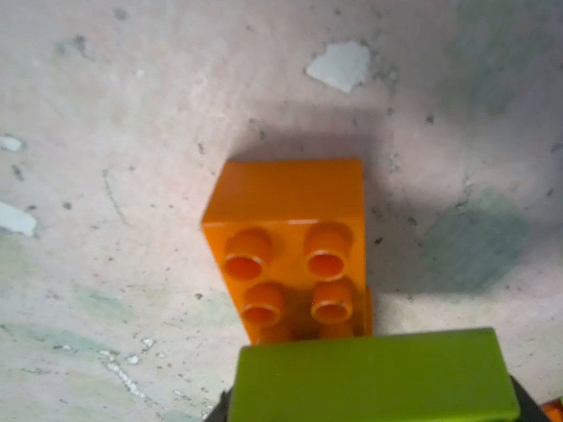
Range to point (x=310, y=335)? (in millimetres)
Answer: Approx. 92 mm.
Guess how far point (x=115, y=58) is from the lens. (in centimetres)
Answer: Approx. 7.5 cm.
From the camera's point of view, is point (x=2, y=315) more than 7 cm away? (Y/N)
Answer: Y.
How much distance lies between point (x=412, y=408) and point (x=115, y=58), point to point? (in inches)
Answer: Approx. 3.4 in.
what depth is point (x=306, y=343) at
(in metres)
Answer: Approx. 0.080 m.
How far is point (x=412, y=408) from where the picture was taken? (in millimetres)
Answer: Approx. 67 mm.
